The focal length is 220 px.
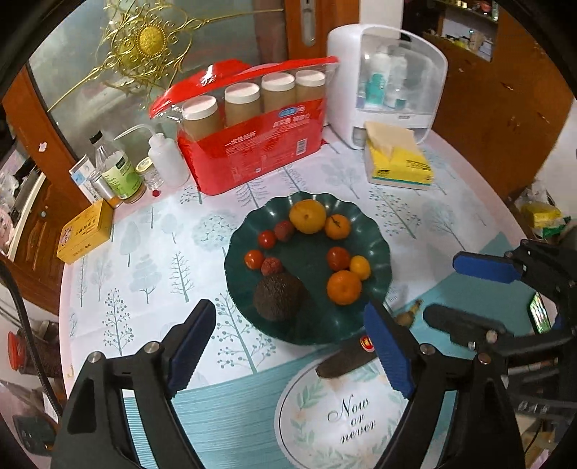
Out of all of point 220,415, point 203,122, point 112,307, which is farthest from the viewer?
point 112,307

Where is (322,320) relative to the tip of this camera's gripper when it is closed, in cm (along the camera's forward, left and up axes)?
(14.9, -4.8, -6.6)

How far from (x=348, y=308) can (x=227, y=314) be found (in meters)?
0.169

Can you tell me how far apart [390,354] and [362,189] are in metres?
0.370

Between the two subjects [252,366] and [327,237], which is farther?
[327,237]

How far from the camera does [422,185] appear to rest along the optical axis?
0.381 m

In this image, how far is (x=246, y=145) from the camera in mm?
338

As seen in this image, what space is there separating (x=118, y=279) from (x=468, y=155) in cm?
183.4

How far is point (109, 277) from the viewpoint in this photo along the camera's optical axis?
0.335 m

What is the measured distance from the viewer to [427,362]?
0.062 meters

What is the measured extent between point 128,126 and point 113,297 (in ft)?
1.313

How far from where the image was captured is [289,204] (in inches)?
14.32

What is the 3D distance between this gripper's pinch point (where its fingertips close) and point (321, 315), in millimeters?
173

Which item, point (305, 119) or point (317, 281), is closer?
point (317, 281)

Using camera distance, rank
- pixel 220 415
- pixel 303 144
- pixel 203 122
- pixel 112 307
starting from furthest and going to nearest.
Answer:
pixel 303 144 → pixel 112 307 → pixel 203 122 → pixel 220 415

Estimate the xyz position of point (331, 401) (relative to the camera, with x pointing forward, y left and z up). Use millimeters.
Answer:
(229, -57, -202)

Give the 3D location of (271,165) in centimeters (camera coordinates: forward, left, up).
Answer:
(41.8, 3.0, 15.5)

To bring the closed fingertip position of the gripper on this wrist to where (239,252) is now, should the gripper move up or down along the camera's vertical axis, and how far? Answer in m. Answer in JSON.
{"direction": "up", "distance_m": 0.023}

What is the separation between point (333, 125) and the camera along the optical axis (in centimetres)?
47.4

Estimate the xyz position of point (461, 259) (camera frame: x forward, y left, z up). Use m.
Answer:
(0.127, -0.129, -0.011)

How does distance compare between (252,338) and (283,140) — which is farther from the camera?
(283,140)

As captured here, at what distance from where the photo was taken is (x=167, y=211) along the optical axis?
403mm

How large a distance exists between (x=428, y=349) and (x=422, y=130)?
0.564 m

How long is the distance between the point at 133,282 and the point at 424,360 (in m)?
0.424

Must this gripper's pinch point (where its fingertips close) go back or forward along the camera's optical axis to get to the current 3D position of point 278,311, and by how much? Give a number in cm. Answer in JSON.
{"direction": "forward", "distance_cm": 11.7}

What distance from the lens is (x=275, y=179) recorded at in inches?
16.67

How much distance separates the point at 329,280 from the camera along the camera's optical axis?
0.915 feet
